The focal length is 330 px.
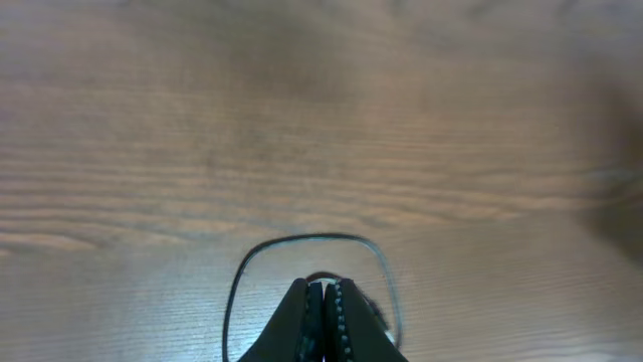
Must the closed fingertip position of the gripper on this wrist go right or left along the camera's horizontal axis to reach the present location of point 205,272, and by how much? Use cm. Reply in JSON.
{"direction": "left", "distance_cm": 10.6}

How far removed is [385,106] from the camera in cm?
34.9

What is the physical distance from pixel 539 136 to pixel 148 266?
0.450 meters

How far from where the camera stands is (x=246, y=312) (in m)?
0.300

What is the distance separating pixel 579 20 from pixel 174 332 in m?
0.597

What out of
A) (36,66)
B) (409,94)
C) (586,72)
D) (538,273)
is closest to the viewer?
(36,66)

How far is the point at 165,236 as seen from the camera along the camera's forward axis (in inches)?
11.35

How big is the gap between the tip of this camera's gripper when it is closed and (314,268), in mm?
229

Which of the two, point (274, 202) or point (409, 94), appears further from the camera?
point (409, 94)

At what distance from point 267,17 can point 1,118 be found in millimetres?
244

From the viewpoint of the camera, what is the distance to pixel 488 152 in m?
0.376

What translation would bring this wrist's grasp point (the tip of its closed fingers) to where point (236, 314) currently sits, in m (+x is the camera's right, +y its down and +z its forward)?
(-0.079, 0.088, 0.202)

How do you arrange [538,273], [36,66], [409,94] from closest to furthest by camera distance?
1. [36,66]
2. [409,94]
3. [538,273]

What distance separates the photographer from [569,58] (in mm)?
416

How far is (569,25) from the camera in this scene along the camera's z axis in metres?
0.421

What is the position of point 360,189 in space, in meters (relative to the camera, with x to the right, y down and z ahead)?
(0.037, 0.008, 0.335)

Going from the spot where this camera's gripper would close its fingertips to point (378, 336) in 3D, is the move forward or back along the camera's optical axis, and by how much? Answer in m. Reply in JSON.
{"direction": "back", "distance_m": 0.032}

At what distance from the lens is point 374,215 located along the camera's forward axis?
1.104 ft

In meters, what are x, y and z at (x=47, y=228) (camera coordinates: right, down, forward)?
(-0.229, 0.039, 0.267)

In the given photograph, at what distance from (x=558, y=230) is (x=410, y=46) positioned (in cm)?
28.3

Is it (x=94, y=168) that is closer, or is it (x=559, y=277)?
(x=94, y=168)

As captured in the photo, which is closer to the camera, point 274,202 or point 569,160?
point 274,202

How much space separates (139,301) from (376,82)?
0.307m

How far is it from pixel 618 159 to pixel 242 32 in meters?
0.492

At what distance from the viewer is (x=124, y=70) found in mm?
290

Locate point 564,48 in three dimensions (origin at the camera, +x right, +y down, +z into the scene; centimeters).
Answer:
(30.9, -17.1, 41.6)

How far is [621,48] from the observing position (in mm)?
440
